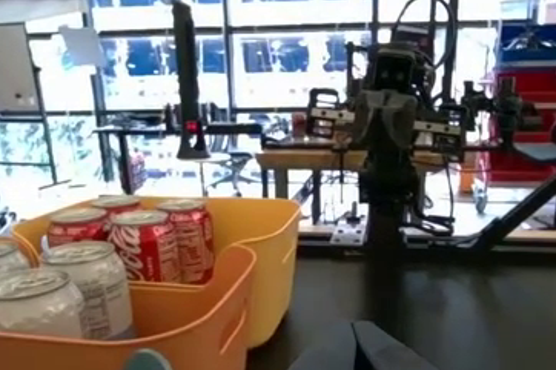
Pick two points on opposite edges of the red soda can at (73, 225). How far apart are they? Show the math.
True span ≈ 5.4 cm
Edges: (48, 229), (105, 222)
Span in the image = √((105 − 48)² + (229 − 222)²) = 57 px
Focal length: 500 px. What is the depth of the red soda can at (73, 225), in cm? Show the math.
Depth = focal length × true span / span in the image = 500 × 5.4 / 57 = 47.4 cm
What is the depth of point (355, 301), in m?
0.568
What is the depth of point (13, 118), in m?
4.001
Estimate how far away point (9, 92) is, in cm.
393.4
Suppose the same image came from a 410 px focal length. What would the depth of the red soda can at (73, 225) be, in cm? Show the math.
Depth = focal length × true span / span in the image = 410 × 5.4 / 57 = 38.8 cm
